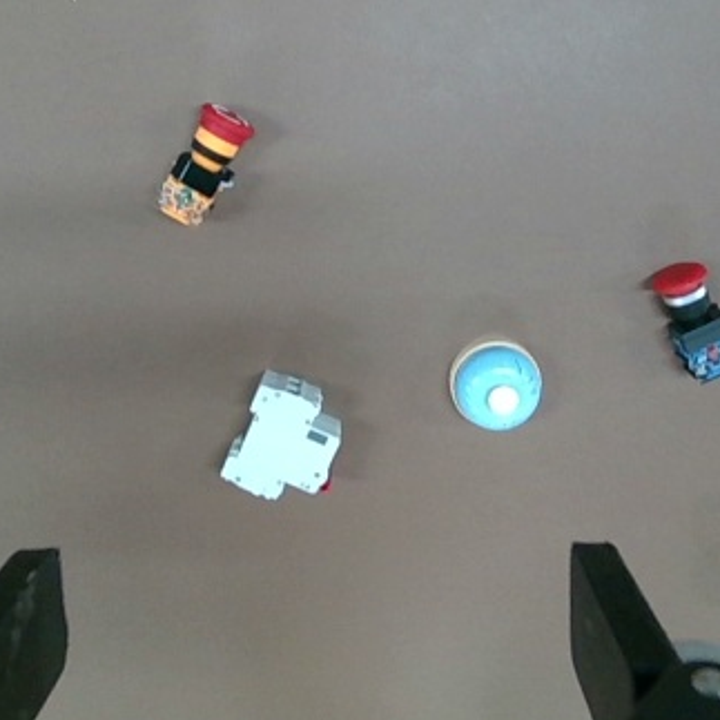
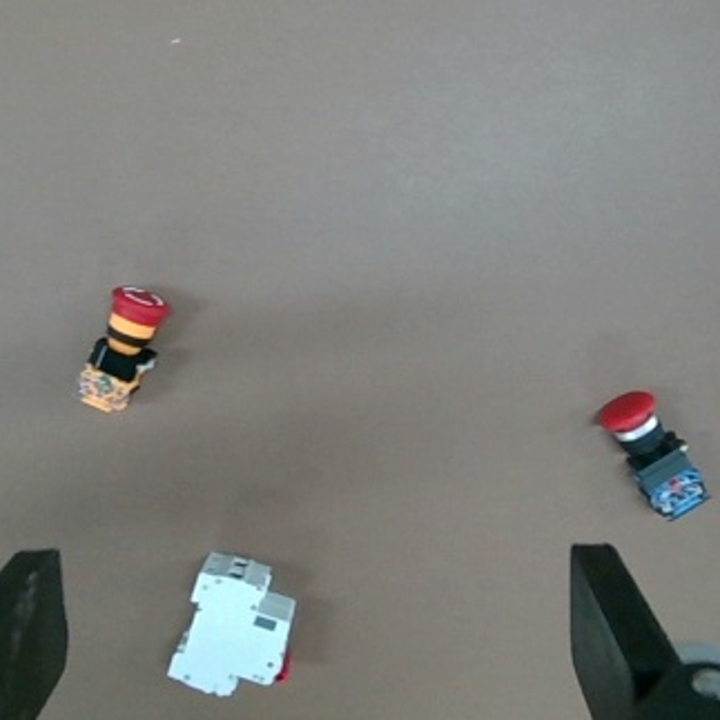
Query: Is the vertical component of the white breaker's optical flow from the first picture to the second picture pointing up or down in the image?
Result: down
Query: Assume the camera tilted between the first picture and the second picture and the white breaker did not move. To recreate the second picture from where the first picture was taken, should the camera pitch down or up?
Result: up
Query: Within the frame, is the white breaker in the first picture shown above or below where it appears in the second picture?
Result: above
